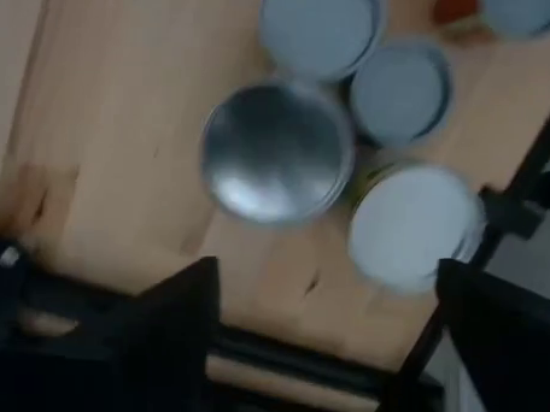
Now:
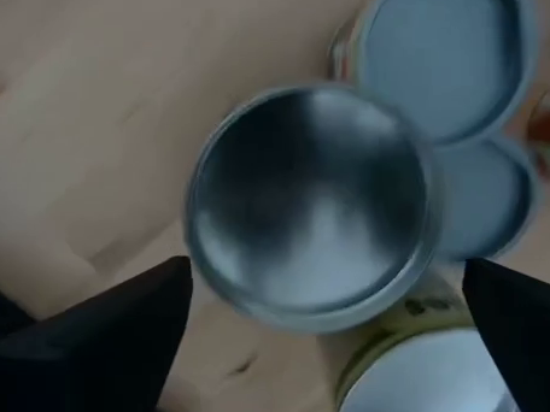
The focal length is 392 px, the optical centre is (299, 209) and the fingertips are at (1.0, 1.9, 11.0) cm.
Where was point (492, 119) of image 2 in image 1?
[373, 37]
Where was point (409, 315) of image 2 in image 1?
[369, 180]
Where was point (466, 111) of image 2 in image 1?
[355, 37]
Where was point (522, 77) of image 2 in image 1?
out of view
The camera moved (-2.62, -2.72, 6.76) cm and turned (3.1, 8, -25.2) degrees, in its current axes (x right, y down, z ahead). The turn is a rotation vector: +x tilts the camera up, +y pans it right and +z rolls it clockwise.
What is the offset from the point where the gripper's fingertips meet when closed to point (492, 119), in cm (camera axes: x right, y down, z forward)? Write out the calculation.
In image 1: (373, 37)
Lens distortion: small
With the camera's turn undone = (373, 37) rotated by (-3.1, -8, 25.2) degrees = (376, 99)
Shift in x = 376 - 492 = -116 px
Pixels from centre = 376 - 299 = 77 px
Depth = (focal length * move right - pixels from centre * move ahead) / shift = (392 * (-2.62) - 77 * 6.76) / (-116) = (-1027.04 - 520.52) / (-116) = -1547.56 / (-116) = 13.3 cm
Right of the camera = (x - centre x) * depth / focal length = (492 - 299) * 13.3 / 392 = 6.5 cm
Down from the camera = (y - centre y) * depth / focal length = (119 - 209) * 13.3 / 392 = -3.1 cm
From the fingertips = (right, down, depth) - fingertips = (6.5, -3.1, 13.3) - (1.0, 1.9, 11.0) = (5.5, -5.0, 2.3) cm
Would closing now pinch that exact spot? no
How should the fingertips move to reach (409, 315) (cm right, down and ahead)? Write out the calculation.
In image 1: (369, 180)
Lens distortion: small
With the camera's turn undone = (369, 180) rotated by (-3.1, -8, 25.2) degrees = (316, 221)
Shift in y = 221 - 315 = -94 px
Pixels from centre = 221 - 209 = 12 px
Depth = (focal length * move down - pixels from centre * move ahead) / shift = (392 * (-2.72) - 12 * 6.76) / (-94) = (-1066.24 - 81.12) / (-94) = -1147.36 / (-94) = 12.2 cm
Right of the camera = (x - centre x) * depth / focal length = (409 - 299) * 12.2 / 392 = 3.4 cm
Down from the camera = (y - centre y) * depth / focal length = (315 - 209) * 12.2 / 392 = 3.3 cm
From the fingertips = (right, down, depth) - fingertips = (3.4, 3.3, 12.2) - (1.0, 1.9, 11.0) = (2.4, 1.4, 1.2) cm
Would closing now pinch that exact spot? maybe
